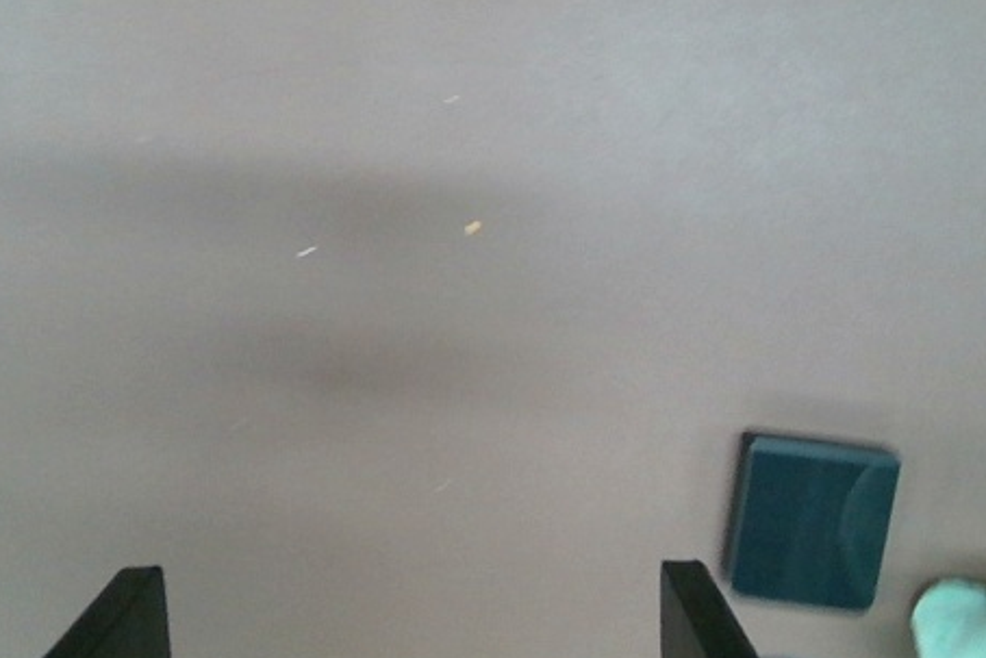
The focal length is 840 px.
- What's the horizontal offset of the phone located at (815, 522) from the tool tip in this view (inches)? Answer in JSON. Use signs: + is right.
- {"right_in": 7.1}
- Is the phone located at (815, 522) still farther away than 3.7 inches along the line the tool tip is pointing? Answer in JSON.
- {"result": true}
